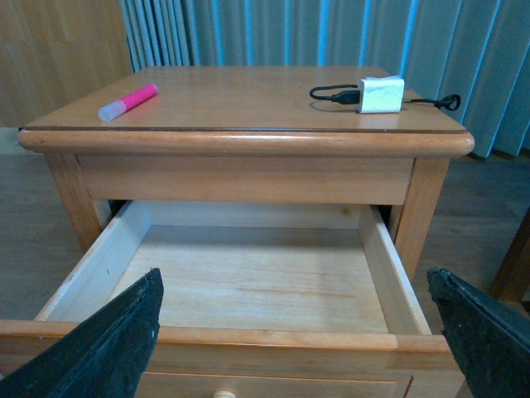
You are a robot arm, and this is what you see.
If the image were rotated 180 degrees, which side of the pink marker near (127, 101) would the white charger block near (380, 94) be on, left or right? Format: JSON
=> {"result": "left"}
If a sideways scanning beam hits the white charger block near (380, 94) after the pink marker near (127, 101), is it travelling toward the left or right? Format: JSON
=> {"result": "right"}
